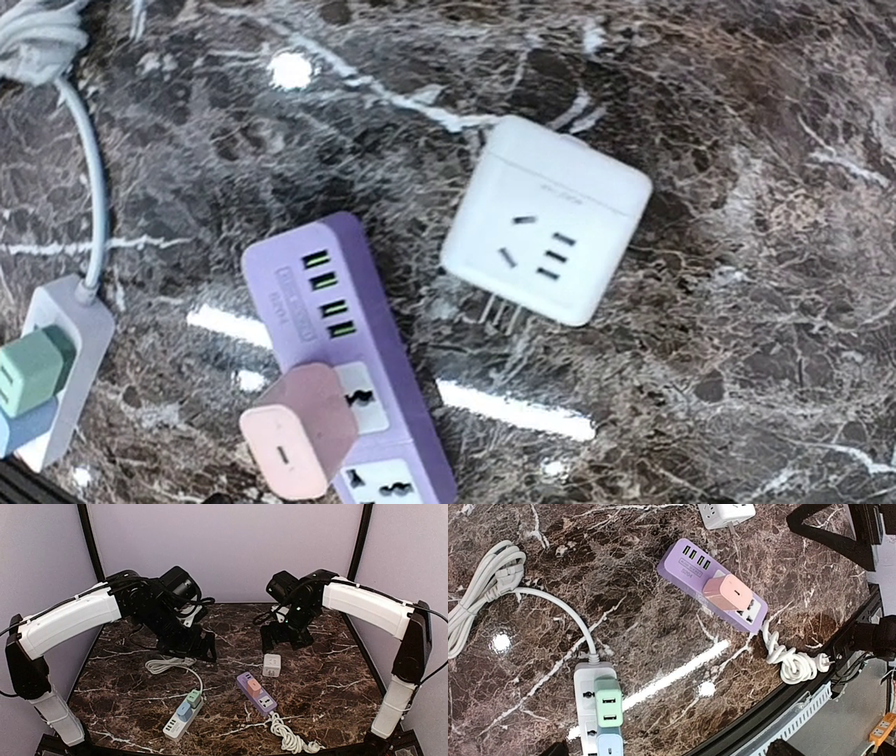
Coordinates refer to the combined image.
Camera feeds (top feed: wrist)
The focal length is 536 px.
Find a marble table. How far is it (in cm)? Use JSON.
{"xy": [799, 278], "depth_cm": 21.8}
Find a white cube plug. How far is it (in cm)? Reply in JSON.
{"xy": [543, 220], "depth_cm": 17.1}
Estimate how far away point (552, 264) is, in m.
0.174
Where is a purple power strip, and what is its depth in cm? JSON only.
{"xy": [376, 356], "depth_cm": 21.9}
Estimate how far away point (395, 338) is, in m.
0.236
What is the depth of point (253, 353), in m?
0.262
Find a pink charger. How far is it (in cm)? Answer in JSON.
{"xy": [298, 431], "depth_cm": 18.4}
